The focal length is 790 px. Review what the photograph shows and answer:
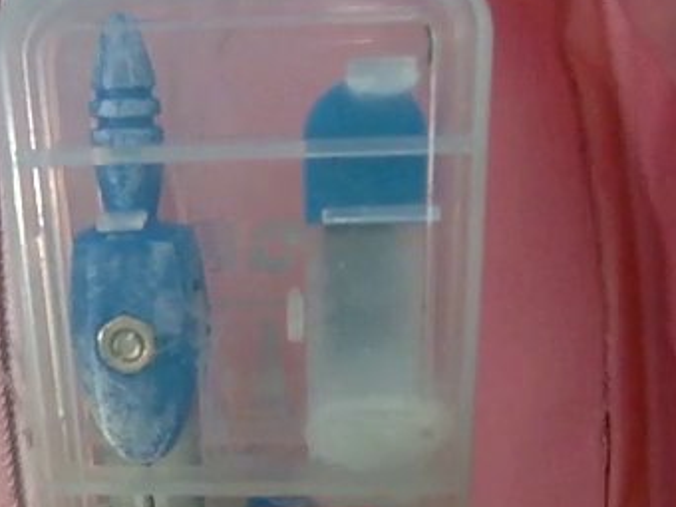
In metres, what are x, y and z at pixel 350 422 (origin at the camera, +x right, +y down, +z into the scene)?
(0.001, 0.017, 0.078)

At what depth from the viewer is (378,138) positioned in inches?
3.02

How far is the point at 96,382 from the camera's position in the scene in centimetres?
7.5

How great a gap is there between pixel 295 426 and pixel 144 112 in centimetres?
3.4

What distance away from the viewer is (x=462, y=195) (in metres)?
0.079

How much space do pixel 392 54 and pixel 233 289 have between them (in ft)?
0.088

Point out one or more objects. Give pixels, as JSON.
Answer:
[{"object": "clear compass case", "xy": [241, 245]}]

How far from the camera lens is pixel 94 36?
74mm

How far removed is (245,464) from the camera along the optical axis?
77 millimetres

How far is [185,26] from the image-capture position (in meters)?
0.075

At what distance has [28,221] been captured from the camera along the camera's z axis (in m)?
0.076

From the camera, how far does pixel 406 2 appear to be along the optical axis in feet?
0.249

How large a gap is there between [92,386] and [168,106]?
0.029m

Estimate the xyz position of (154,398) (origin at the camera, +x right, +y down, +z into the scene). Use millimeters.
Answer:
(-18, 14, 76)

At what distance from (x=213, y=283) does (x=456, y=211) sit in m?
0.025
